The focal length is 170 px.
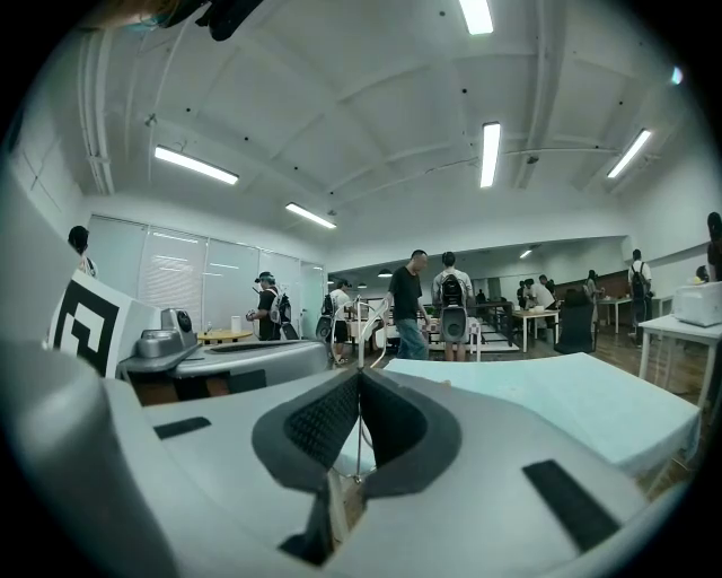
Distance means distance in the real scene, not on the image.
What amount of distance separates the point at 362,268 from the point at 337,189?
80.80 inches

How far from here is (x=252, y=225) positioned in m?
3.099

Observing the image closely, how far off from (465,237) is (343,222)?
3219 millimetres

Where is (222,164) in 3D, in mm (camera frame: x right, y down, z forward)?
(-2382, -2097, 2061)

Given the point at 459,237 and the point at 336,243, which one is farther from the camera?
the point at 336,243

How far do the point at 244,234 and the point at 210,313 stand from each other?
165.4 centimetres

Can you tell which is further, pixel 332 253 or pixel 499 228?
pixel 332 253

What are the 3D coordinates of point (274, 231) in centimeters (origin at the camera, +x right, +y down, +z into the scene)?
(-199.0, -124.3, 357.6)

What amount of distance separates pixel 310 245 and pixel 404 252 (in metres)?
2.499

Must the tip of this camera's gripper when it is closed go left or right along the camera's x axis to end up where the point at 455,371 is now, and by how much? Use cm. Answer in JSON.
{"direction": "right", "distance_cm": 48.0}

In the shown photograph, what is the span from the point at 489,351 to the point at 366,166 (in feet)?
13.613

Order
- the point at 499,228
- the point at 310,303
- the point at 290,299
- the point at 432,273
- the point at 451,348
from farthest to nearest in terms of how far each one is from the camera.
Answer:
1. the point at 432,273
2. the point at 310,303
3. the point at 290,299
4. the point at 499,228
5. the point at 451,348

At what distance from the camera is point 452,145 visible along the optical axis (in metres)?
2.089

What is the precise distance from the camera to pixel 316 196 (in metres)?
3.309

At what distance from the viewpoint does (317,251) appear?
4717 mm

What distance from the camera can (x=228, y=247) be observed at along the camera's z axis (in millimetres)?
2655

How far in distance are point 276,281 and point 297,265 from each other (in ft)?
2.405

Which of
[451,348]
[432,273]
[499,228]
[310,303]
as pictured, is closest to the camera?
[451,348]

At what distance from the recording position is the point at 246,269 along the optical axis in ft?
9.665

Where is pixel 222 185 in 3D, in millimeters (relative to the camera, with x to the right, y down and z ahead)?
(-2700, -1958, 2486)

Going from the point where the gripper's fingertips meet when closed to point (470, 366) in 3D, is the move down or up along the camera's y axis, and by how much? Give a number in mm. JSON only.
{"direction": "down", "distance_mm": 378}

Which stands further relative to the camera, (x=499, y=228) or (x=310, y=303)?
(x=310, y=303)

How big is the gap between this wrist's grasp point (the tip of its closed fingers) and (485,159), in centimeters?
260.4

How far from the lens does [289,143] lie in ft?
6.973

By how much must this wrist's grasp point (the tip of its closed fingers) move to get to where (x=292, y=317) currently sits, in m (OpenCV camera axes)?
(-1.594, 0.693, 3.680)

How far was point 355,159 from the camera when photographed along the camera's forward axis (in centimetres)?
263.0

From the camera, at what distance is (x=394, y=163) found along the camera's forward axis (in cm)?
270.4
